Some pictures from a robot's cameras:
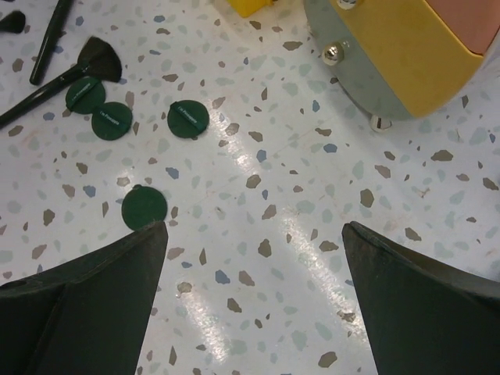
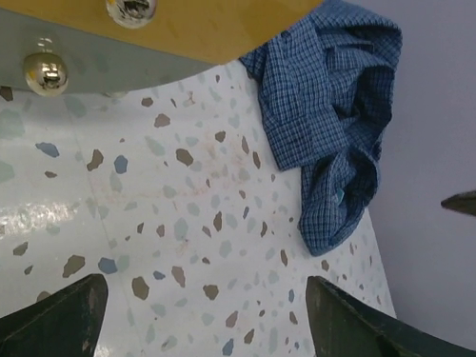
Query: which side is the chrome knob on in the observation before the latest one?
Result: right
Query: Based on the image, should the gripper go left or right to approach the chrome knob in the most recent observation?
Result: left
